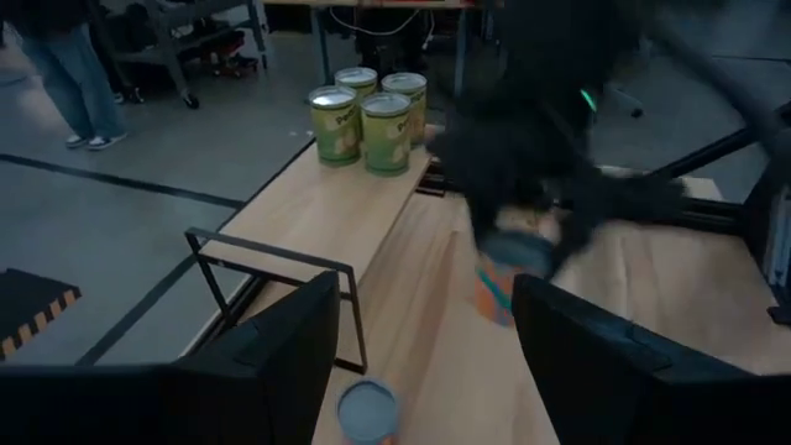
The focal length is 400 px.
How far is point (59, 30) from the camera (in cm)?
242.9
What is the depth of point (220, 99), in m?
3.525
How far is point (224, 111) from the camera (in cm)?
331.1
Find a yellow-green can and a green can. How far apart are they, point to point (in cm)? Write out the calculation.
Yellow-green can: pixel (355, 78), depth ~ 61.6 cm
Green can: pixel (334, 99), depth ~ 56.1 cm
Gap in the image plane ~ 5.5 cm
Depth gap = 61.6 - 56.1 = 5.5 cm
Total distance = sqrt(gap in the image plane**2 + depth gap**2) = sqrt(5.5**2 + 5.5**2) = 7.8 cm
